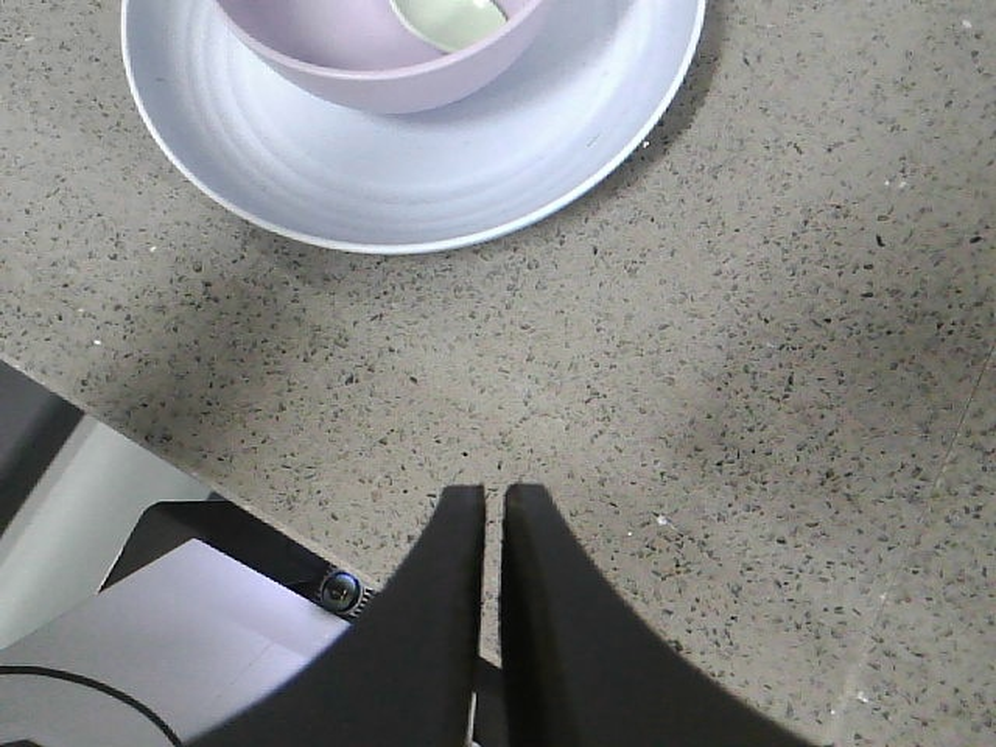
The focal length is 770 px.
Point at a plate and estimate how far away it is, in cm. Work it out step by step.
Position in the image: (319, 171)
Edges: (148, 126), (652, 126)
Apparent size = 652 - 148 = 504 px
Real size: about 17.8 cm
Distance from the camera = focal length * real size / apparent size = 770 * 17.8 / 504 = 27.2 cm
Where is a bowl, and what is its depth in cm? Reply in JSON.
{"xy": [347, 50], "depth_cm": 30.7}
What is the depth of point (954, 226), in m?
0.277
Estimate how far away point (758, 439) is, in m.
0.259
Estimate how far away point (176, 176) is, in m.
0.306
